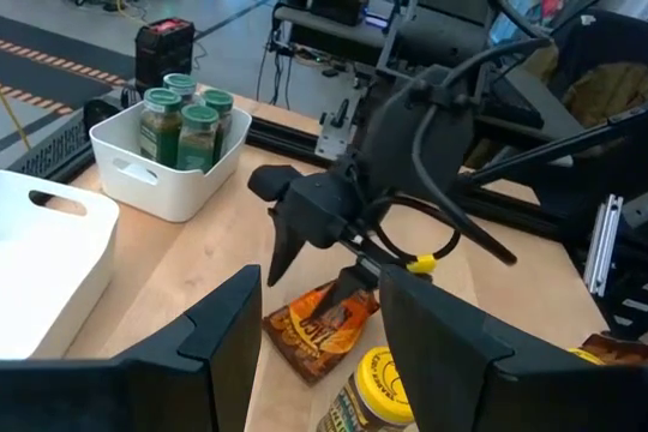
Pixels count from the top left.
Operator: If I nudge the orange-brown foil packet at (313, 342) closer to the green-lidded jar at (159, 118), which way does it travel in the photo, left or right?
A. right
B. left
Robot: B
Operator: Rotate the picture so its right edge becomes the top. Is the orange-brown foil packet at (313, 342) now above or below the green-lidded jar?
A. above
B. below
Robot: A
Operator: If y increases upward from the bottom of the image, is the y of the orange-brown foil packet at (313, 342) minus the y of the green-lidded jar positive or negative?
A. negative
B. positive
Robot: A
